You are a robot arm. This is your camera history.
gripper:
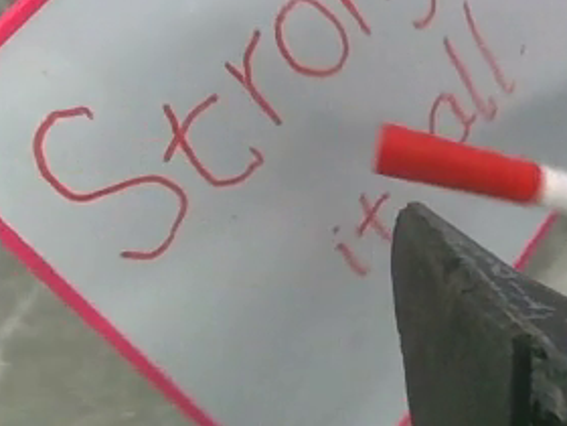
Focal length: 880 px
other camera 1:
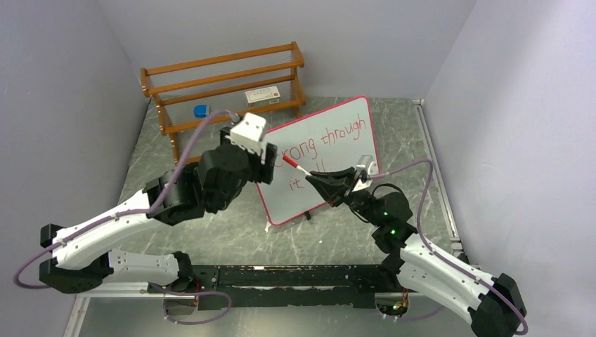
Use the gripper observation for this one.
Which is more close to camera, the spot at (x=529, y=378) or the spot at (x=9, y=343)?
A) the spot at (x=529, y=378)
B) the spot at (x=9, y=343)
A)
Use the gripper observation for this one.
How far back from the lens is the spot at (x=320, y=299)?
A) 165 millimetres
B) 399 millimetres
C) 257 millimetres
B)
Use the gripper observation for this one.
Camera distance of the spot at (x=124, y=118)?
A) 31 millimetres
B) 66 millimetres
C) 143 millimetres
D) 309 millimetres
D)
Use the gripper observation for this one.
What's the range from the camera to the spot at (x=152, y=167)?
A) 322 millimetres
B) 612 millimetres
A)
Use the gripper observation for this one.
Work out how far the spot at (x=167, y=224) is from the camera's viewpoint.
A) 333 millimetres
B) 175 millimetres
A)
